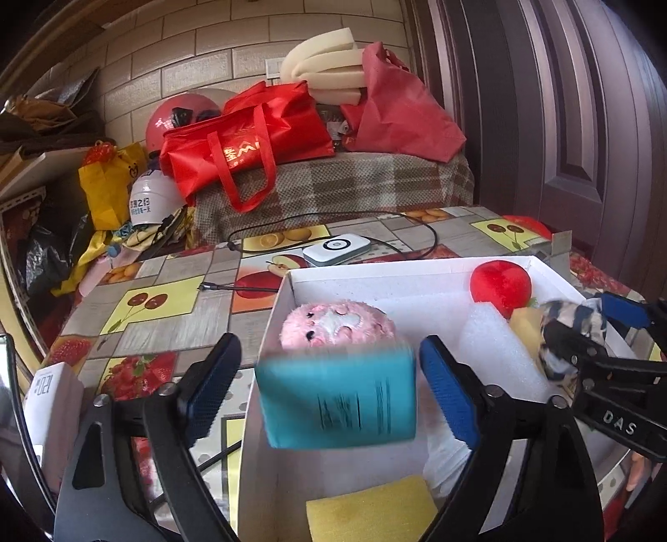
Question: Who is nearer to the camera, the teal tissue pack located at (338, 400) or the white helmet located at (150, 200)?
Answer: the teal tissue pack

Question: Verify: the pink plush toy located at (338, 327) has smaller depth from the camera than the checked blanket located at (334, 184). Return a boolean.
Answer: true

Question: Tell me the distance from the viewpoint to the white box located at (375, 271).
Answer: 24.1 centimeters

